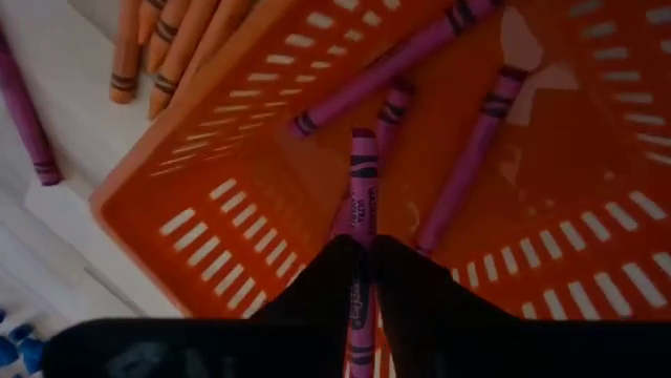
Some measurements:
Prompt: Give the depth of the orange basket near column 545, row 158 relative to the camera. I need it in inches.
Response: 4.6

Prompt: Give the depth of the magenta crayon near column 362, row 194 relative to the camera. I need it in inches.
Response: 3.8

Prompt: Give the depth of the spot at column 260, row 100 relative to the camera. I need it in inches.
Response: 4.0

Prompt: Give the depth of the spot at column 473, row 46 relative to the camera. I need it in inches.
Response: 4.3

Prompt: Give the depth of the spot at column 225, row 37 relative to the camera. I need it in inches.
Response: 5.0

